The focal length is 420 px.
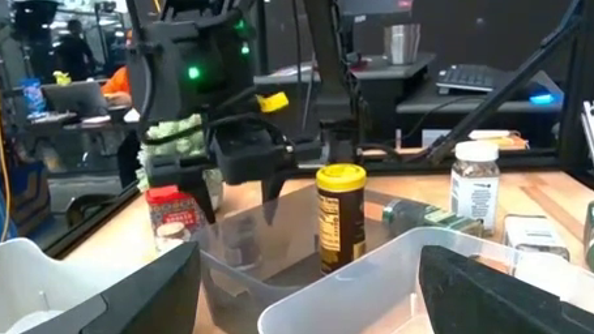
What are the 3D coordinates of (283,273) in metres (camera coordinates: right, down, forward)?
(-0.015, 0.115, 0.451)

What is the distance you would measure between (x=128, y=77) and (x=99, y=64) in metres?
3.558

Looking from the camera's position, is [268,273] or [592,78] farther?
[592,78]

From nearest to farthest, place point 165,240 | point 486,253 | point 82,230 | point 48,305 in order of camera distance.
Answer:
1. point 486,253
2. point 48,305
3. point 165,240
4. point 82,230

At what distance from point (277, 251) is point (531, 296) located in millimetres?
383

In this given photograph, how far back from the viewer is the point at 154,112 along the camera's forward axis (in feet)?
1.109

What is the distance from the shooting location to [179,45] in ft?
1.053

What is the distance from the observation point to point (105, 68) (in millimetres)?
3478

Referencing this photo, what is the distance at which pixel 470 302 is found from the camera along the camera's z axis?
0.085 m

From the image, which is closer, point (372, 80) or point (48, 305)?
point (48, 305)

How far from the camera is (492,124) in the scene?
1015 mm

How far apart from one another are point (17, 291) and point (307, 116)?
0.855 m

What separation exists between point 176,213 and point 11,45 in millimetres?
3785

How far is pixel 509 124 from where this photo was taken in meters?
0.998

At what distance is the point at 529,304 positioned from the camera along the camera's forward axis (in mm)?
74

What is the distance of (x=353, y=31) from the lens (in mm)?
1242

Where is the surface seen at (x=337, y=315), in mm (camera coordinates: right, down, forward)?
(29, 109, 309)

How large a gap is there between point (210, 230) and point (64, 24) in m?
3.703

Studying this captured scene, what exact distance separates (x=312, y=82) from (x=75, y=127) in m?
1.513

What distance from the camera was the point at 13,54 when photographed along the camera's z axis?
3372mm

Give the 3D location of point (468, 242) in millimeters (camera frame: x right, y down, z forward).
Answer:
(135, 60, 346)

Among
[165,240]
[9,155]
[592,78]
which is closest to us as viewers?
[165,240]

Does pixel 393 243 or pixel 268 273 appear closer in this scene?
pixel 393 243
